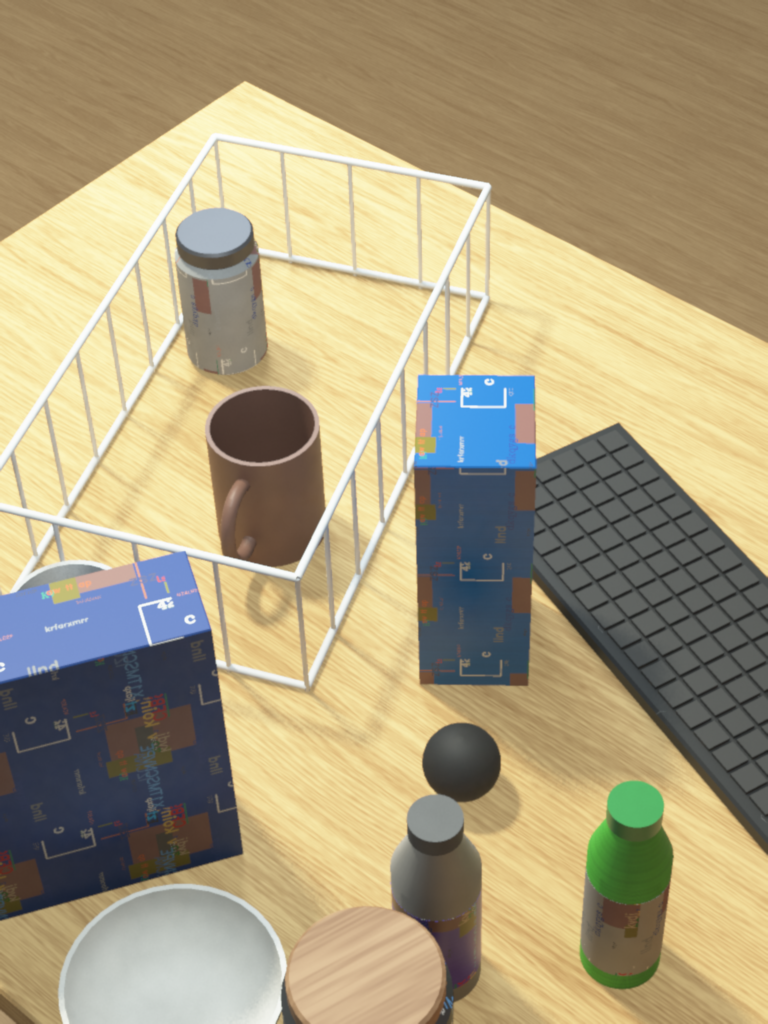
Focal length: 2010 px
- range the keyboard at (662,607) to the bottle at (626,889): 0.29 metres
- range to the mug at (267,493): 1.33 metres
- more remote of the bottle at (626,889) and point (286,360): point (286,360)
